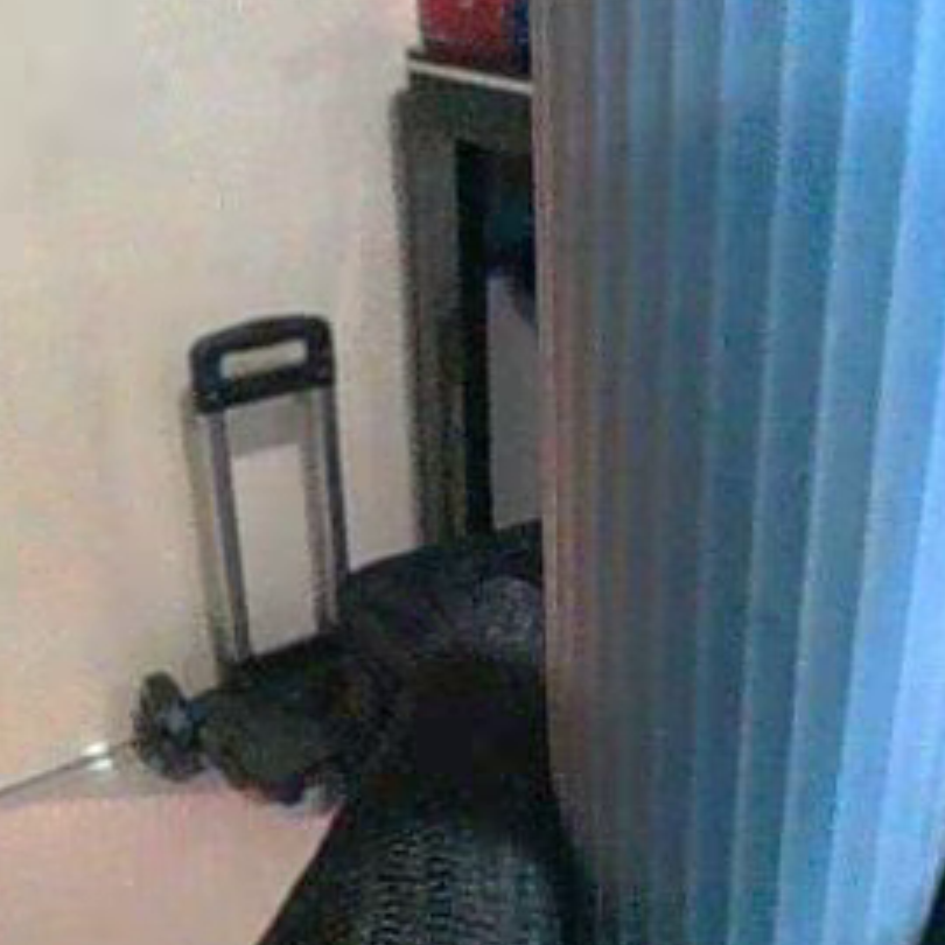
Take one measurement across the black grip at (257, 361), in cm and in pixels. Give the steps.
Actual size ≈ 14.1 cm
Opposite edges: (189, 377), (329, 345)
Size in pixels = √((329 − 189)² + (377 − 345)²) = 144 px
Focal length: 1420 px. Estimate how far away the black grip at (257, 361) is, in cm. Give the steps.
Distance = focal length × actual size ÷ size in pixels = 1420 × 14.1 ÷ 144 = 139.0 cm
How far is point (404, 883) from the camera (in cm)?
6.9
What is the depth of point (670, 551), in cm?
6.1
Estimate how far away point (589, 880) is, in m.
0.072
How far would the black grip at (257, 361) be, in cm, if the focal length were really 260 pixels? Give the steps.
Distance = focal length × actual size ÷ size in pixels = 260 × 14.1 ÷ 144 = 25.5 cm
